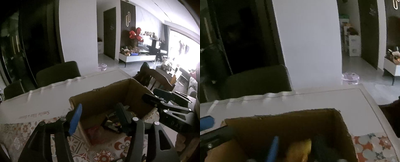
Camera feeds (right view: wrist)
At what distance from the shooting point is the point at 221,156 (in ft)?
0.595

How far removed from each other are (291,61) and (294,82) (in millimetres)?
241

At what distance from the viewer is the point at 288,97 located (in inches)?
21.67

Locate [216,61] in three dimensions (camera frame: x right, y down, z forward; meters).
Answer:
(-1.104, -0.309, 1.450)

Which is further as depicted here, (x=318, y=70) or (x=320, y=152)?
(x=318, y=70)

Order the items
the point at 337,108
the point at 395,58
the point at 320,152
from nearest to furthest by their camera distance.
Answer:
the point at 320,152, the point at 337,108, the point at 395,58

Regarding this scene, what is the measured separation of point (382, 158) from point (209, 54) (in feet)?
6.309

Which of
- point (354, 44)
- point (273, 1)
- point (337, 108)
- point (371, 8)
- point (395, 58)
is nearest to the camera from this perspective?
point (337, 108)

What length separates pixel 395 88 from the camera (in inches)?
68.53

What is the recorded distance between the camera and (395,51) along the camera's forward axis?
170.4 centimetres

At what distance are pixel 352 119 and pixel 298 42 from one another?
40.18 inches

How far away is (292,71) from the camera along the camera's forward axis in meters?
1.385

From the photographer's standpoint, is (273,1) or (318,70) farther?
(318,70)

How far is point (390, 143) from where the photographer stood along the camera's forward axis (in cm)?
26.3

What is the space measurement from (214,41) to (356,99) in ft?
5.451

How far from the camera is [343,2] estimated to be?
3410 mm

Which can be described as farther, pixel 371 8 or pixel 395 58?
pixel 371 8

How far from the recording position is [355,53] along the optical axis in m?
3.232

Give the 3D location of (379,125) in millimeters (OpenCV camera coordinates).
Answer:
(254, 129, 332)

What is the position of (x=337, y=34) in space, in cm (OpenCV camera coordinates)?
(37.5, -48.1, 120.3)

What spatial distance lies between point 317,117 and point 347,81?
1.516 meters

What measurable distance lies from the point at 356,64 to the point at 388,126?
8.992 ft

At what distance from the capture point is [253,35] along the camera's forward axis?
4.492 feet
